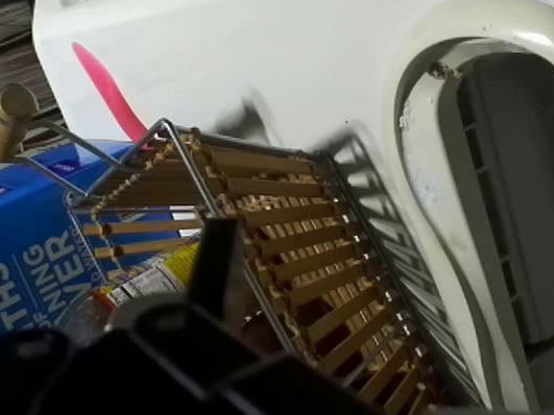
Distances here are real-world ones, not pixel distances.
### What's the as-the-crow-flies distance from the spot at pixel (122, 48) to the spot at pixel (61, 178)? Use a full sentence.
The 3D distance between the spot at pixel (122, 48) and the spot at pixel (61, 178) comes to 0.123 metres.

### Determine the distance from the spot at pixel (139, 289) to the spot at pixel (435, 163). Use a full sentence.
The vector from the spot at pixel (139, 289) to the spot at pixel (435, 163) has a length of 0.228 metres.

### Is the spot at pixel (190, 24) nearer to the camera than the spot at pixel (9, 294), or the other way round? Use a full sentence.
In the depth comparison of the spot at pixel (9, 294) and the spot at pixel (190, 24), the closer one is the spot at pixel (190, 24).

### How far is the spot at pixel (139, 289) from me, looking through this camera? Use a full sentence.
Seen from the camera, the spot at pixel (139, 289) lies at a depth of 0.518 metres.

